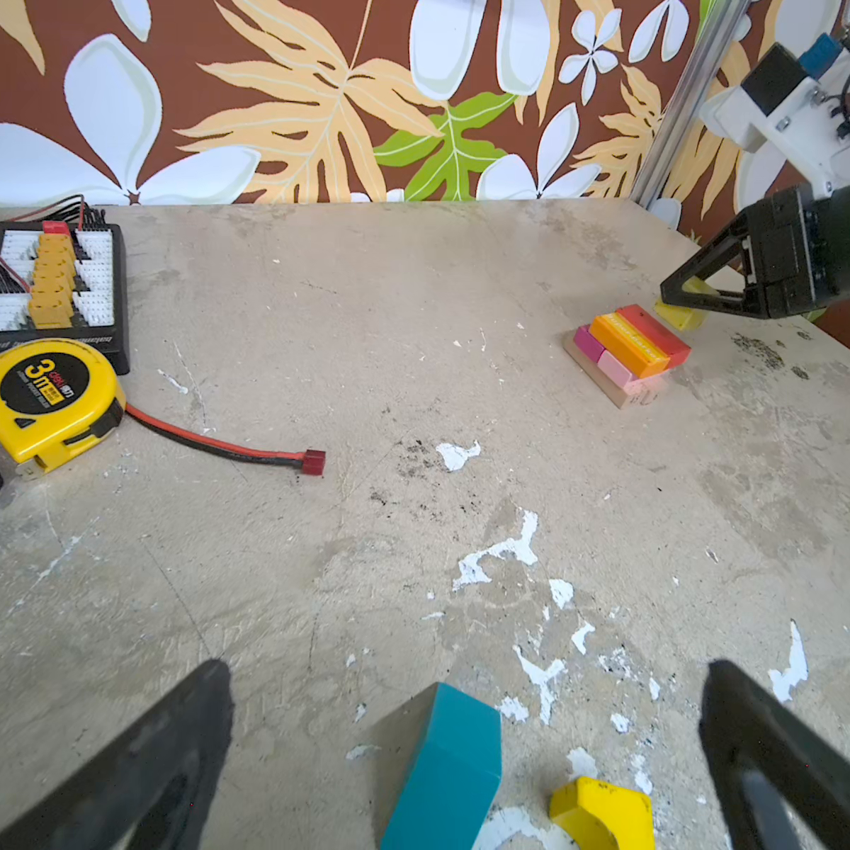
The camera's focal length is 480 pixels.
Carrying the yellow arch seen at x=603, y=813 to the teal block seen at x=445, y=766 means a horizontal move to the left in the frame.
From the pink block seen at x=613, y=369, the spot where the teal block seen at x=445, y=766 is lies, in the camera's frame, 12.1 centimetres to the left, 15.0 centimetres down and 20.3 centimetres back.
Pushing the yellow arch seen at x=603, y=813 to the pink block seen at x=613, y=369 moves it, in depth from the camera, farther
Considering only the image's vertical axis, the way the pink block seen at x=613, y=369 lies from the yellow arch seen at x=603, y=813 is up.
